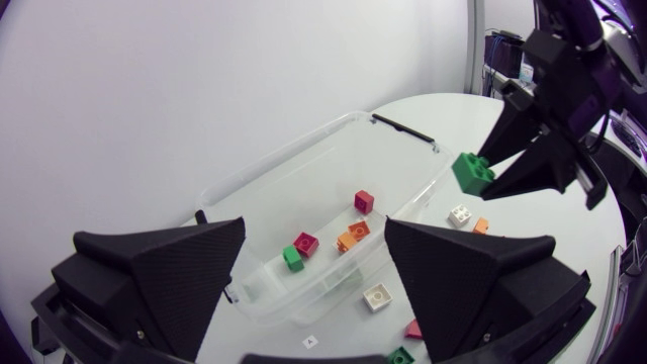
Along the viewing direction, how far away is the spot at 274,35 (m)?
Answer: 0.444
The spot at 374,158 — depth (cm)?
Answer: 36.6
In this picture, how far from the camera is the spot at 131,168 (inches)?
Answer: 14.1
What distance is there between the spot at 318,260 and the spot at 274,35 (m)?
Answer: 0.461
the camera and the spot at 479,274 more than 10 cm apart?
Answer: No.
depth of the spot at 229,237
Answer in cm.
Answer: 8.8
